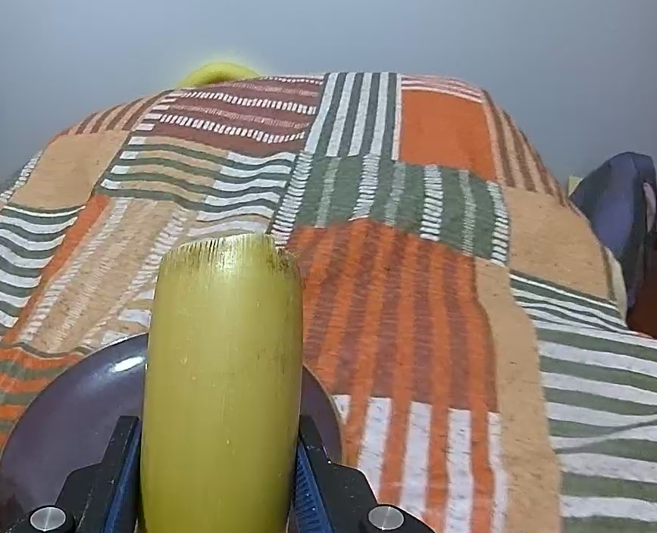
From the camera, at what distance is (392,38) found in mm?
1171

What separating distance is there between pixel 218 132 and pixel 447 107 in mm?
296

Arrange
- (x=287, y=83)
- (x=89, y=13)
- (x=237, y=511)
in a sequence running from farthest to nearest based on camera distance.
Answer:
(x=89, y=13) > (x=287, y=83) > (x=237, y=511)

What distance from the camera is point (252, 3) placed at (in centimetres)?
111.5

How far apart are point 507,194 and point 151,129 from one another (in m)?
0.400

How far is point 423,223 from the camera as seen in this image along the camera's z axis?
0.408 m

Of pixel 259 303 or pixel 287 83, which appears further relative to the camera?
pixel 287 83

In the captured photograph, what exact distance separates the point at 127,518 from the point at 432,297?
301 millimetres

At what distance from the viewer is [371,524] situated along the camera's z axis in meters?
0.073

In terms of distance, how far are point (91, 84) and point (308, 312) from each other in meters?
1.271

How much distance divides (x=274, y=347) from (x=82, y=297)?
0.306 meters

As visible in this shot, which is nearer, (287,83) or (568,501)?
(568,501)

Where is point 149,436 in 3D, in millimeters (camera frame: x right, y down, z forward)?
(-37, 36, 89)

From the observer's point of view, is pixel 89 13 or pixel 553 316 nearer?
pixel 553 316

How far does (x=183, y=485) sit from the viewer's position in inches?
3.24

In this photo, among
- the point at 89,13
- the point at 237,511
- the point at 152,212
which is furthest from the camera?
the point at 89,13

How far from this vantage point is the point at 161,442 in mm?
87

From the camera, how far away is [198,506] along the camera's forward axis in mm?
81

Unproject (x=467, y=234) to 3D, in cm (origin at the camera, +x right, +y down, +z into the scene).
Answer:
(12.7, -3.0, 41.1)

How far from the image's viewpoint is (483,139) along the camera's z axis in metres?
0.536

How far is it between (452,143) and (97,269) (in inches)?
15.81

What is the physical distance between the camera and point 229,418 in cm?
8.7

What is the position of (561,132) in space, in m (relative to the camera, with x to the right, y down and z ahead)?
(0.748, -0.423, 1.295)
